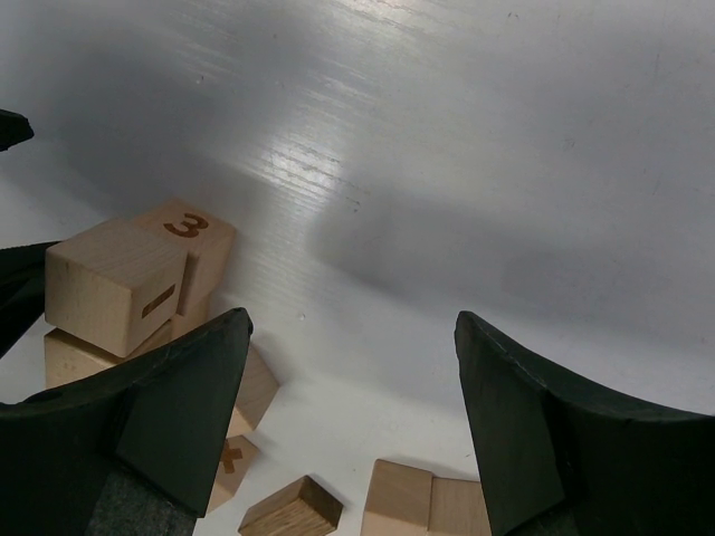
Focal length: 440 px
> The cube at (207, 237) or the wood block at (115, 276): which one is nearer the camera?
In the depth comparison of the cube at (207, 237) and the wood block at (115, 276), the closer one is the wood block.
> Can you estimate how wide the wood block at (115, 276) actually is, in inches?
For the wood block at (115, 276), the width is 1.8 in.
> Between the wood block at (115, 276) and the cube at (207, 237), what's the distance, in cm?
The real-world distance between the wood block at (115, 276) and the cube at (207, 237) is approximately 4.2 cm.
